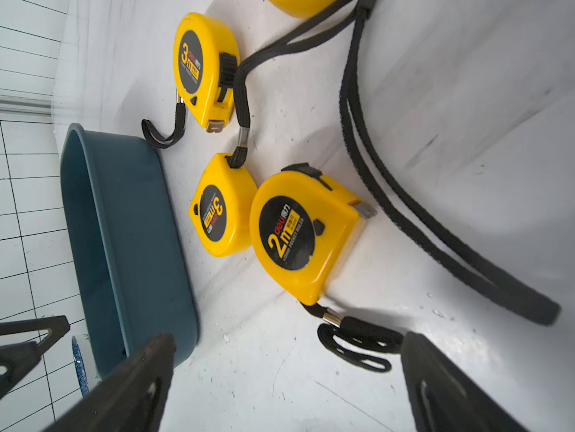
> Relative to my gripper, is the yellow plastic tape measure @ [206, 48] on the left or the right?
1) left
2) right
1
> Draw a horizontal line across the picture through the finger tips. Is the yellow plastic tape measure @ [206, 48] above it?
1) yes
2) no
1
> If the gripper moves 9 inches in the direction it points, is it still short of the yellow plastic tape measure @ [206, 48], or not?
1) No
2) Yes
1
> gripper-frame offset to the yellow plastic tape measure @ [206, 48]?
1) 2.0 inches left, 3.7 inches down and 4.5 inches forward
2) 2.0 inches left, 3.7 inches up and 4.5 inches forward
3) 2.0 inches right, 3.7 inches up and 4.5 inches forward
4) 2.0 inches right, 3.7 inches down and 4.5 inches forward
2
